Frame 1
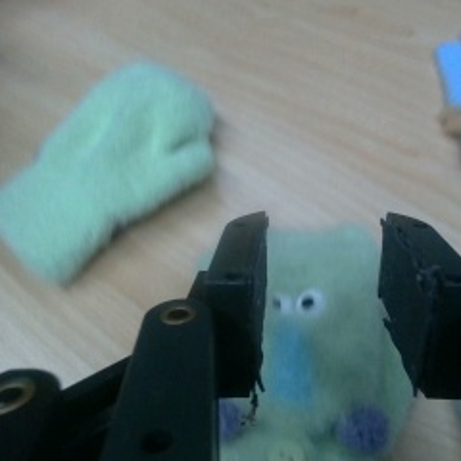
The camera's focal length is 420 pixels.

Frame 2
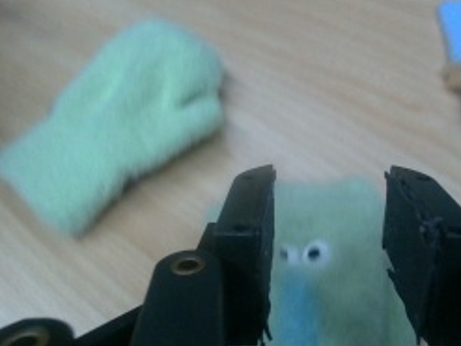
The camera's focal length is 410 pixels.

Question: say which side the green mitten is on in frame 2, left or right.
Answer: left

